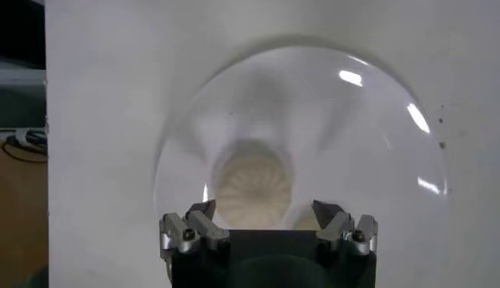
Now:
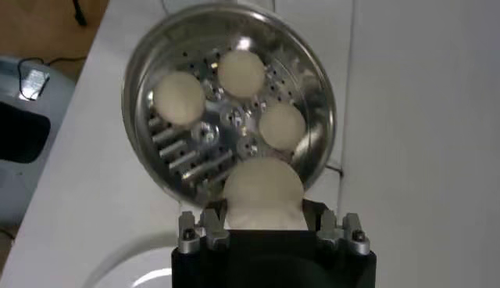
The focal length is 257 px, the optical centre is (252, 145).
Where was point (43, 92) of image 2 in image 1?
out of view
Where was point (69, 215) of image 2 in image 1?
[109, 37]
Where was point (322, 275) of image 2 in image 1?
on the gripper
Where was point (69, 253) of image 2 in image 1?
[126, 92]
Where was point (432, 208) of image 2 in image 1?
out of view
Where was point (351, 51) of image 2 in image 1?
out of view
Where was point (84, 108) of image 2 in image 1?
out of view
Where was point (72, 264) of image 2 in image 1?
[136, 107]
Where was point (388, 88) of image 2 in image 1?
out of view
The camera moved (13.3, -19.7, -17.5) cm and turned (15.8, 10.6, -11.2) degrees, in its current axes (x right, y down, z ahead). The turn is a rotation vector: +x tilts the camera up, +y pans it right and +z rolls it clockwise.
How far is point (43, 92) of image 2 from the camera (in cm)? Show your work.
In image 1: out of view, so can't triangulate
Depth ≈ 93.3 cm
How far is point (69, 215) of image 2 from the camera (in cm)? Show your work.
In image 1: (109, 37)
Lens distortion: small
With the camera's turn undone = (109, 37) rotated by (-15.8, -10.6, 11.2) degrees = (75, 75)
Disparity in y = 75 - 215 = -140 px
Pixels from centre = 75 - 145 = -70 px
Depth = (focal length * move down - pixels from centre * move ahead) / disparity = (257 * (-19.7) - (-70) * (-17.5)) / (-140) = (-5062.9 - 1225) / (-140) = -6287.9 / (-140) = 44.9 cm
